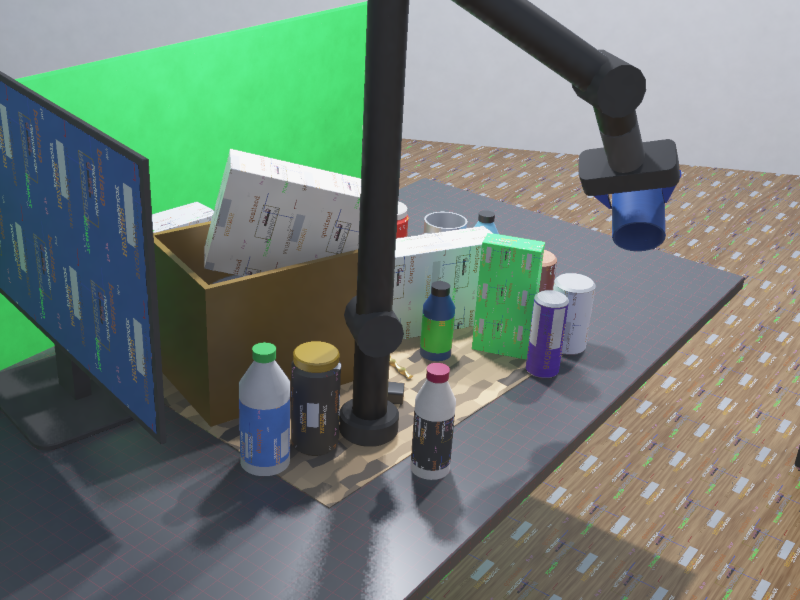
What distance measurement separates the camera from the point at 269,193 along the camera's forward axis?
144.1cm

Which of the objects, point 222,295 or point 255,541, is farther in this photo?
point 222,295

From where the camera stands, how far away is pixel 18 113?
133.6 centimetres

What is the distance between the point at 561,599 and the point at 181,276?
3.612 ft

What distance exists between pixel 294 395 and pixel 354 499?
0.160 metres

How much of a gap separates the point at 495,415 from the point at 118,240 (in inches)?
24.58

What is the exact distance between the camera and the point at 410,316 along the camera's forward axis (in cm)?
170.5

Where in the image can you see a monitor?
(77,274)

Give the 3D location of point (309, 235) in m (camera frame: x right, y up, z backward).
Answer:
(-0.130, 0.093, -1.488)

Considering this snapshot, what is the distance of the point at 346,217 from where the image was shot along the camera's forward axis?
1.480 m

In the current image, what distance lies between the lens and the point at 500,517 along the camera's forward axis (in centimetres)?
135.6

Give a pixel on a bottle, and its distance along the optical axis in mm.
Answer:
(437,323), 1631 mm

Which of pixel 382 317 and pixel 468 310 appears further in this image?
pixel 468 310

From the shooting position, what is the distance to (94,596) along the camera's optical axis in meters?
1.170

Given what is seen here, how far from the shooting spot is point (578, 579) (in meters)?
2.130

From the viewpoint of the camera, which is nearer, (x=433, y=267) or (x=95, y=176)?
(x=95, y=176)

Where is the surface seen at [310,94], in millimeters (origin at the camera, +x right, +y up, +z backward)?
(-192, 441, -2218)

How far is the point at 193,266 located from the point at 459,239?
43.8cm

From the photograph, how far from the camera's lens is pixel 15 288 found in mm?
1535
